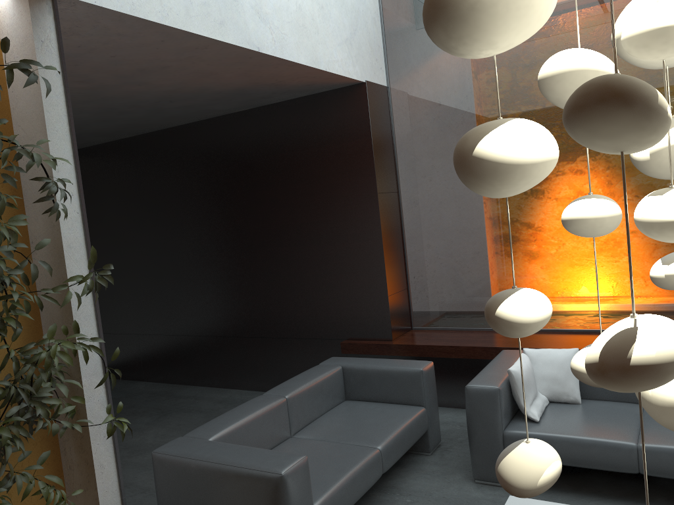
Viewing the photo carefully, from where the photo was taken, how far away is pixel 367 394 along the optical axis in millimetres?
4496

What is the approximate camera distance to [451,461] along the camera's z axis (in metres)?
4.18

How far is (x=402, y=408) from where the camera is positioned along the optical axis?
426cm

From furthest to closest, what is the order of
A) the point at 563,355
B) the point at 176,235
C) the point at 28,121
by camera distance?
the point at 176,235
the point at 563,355
the point at 28,121

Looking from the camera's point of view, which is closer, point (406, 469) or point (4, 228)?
point (4, 228)

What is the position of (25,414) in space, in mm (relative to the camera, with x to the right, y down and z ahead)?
(-1242, 648, 2331)

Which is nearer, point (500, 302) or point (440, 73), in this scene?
point (500, 302)

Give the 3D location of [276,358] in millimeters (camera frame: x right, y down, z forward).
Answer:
(-639, 1121, 6195)

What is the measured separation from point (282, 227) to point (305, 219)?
290 millimetres

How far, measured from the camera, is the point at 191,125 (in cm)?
641

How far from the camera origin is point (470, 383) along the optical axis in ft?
12.5

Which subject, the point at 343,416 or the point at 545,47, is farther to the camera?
the point at 545,47

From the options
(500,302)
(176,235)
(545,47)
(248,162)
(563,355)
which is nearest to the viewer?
(500,302)

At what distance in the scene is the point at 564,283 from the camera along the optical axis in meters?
5.07

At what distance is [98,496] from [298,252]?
343cm

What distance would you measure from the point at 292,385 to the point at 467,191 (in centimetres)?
250

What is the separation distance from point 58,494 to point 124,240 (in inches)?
200

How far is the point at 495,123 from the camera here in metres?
0.67

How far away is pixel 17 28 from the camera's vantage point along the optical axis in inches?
104

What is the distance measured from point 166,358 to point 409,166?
12.3ft

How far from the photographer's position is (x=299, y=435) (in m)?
3.96

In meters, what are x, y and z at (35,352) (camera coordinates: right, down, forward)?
(-1.26, 0.42, 2.45)

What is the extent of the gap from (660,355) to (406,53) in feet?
18.0
